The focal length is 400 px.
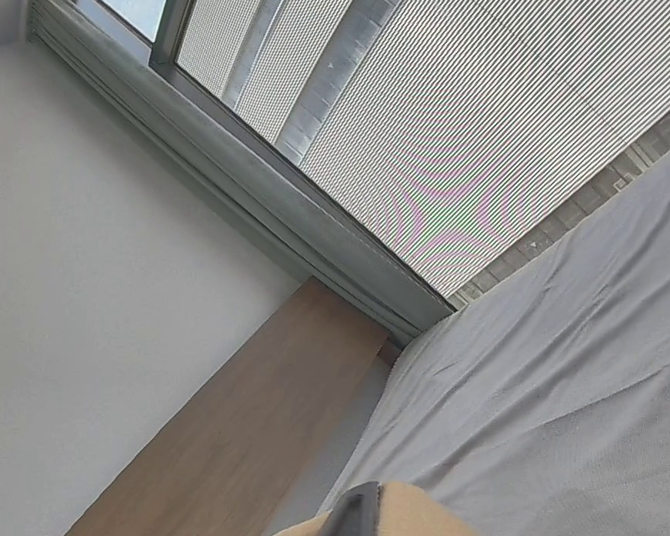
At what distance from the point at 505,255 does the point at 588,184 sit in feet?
1.203

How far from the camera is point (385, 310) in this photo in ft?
4.930

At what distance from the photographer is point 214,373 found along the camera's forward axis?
1249 millimetres

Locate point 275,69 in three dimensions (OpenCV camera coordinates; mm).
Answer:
(-235, -739, 1414)

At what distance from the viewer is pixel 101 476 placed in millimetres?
914

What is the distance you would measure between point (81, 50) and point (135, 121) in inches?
19.28

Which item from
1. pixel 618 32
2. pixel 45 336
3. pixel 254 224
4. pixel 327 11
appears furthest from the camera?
pixel 254 224

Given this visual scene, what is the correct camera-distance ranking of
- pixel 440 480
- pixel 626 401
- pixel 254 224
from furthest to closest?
pixel 254 224 → pixel 440 480 → pixel 626 401

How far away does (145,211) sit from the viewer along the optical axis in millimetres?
1507

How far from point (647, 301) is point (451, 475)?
0.445m

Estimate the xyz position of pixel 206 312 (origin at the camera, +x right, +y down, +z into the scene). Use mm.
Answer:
(-450, 153, 1374)

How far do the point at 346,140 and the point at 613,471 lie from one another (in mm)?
1290

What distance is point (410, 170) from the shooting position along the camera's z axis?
133.5cm

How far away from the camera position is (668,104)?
82.9cm

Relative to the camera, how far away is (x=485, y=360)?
87.2 centimetres

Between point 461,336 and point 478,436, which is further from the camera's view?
point 461,336

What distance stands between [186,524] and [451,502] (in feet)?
2.360

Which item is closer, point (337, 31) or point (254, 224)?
point (337, 31)

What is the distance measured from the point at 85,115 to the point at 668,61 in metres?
2.209

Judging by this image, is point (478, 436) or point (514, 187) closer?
point (478, 436)

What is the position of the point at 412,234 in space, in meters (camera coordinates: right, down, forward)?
(0.284, -0.126, 1.449)

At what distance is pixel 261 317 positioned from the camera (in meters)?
1.470

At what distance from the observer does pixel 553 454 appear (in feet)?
1.533
